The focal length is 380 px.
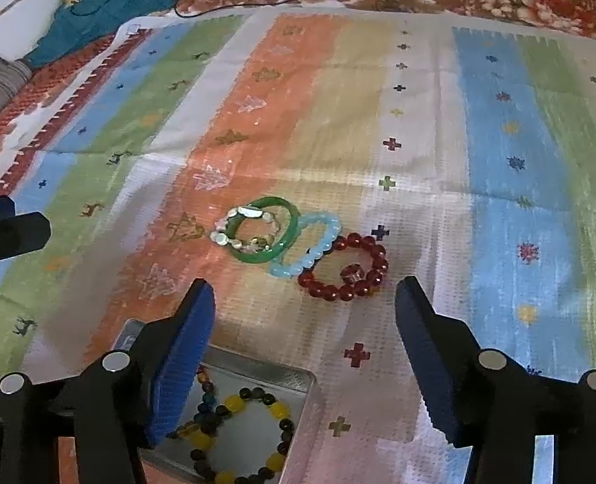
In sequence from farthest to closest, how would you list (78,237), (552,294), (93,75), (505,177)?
(93,75), (78,237), (505,177), (552,294)

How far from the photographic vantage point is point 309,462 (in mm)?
238

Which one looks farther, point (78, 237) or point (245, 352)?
point (78, 237)

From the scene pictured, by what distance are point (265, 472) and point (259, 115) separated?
0.40 metres

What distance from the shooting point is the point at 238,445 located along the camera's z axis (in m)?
0.25

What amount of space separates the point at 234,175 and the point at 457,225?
0.24m

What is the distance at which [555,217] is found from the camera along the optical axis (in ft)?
1.04

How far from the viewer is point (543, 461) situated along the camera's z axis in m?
0.20

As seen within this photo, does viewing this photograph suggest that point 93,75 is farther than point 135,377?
Yes

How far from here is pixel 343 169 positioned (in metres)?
0.39

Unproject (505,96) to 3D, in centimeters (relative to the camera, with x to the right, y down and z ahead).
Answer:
(27.6, -18.6, 42.3)

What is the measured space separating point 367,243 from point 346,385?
126mm

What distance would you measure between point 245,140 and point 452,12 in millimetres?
491

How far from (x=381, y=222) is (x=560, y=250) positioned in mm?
178

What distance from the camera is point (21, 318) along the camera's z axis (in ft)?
1.08

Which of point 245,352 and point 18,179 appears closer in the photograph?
point 245,352

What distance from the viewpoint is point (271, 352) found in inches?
11.66

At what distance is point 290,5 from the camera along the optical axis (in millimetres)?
660

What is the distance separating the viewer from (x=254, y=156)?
0.42 meters

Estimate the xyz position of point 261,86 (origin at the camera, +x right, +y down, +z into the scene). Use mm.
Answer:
(-52, -214, 496)

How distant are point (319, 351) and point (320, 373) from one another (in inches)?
0.71

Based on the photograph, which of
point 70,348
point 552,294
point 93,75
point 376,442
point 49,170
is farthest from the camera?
point 93,75

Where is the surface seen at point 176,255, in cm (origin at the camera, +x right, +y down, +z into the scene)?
(-11.8, 1.5, 35.8)
